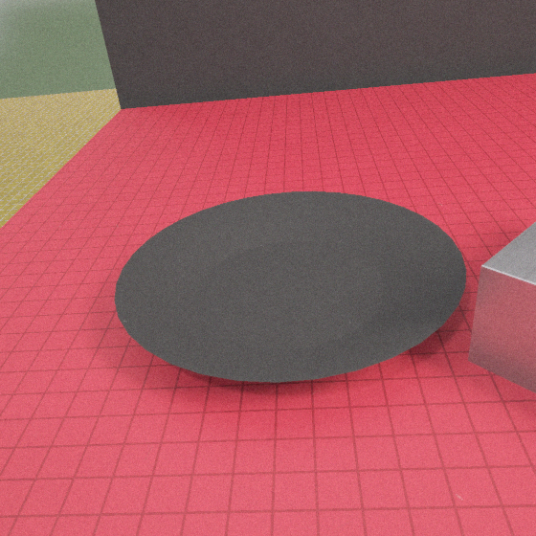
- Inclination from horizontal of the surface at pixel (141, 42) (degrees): 90°
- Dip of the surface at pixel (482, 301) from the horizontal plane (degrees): 90°
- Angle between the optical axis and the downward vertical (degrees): 58°
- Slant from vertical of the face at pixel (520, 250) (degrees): 90°
